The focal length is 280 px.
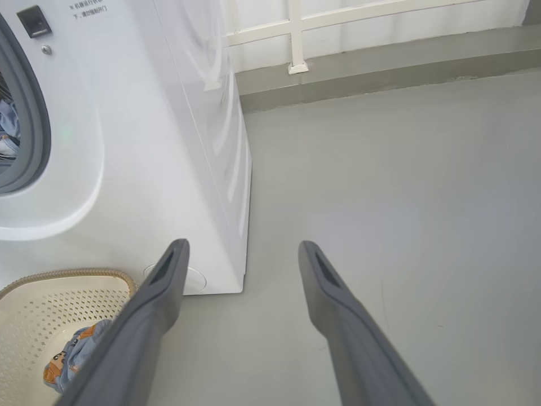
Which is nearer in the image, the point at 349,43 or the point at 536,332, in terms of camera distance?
the point at 536,332

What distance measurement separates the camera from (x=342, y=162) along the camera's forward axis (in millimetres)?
662

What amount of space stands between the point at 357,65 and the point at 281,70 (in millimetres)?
237

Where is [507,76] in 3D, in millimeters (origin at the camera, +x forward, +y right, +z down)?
(822, 657, -351)

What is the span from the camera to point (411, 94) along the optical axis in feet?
2.729

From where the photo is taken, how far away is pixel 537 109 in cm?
69.2

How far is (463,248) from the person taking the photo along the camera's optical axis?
0.466 meters

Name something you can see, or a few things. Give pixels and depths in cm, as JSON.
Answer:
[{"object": "raised grey kerb", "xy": [409, 62], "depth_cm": 83.9}, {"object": "white rail post", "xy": [294, 39], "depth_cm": 85.4}]

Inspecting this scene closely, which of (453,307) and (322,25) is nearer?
(453,307)

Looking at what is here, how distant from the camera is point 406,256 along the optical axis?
472 mm

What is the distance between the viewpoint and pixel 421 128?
711 mm

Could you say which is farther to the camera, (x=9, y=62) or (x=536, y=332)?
(x=536, y=332)

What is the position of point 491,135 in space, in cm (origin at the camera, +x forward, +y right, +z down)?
(65.2, 48.1, -14.7)

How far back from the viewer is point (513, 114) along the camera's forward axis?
695 millimetres

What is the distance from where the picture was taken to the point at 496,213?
1.655 ft

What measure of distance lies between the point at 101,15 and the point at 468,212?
0.588m

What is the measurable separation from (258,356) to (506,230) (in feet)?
1.436

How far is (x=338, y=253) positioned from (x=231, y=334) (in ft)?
0.731
